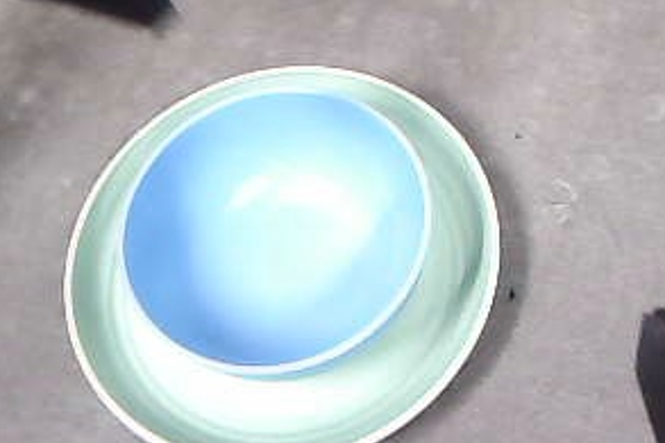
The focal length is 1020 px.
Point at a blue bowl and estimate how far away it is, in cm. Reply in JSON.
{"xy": [275, 237], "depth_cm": 48.9}
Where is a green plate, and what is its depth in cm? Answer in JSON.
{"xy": [214, 419], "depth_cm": 44.4}
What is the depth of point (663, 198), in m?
0.46
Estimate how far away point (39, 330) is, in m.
0.49
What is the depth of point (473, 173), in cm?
46.5
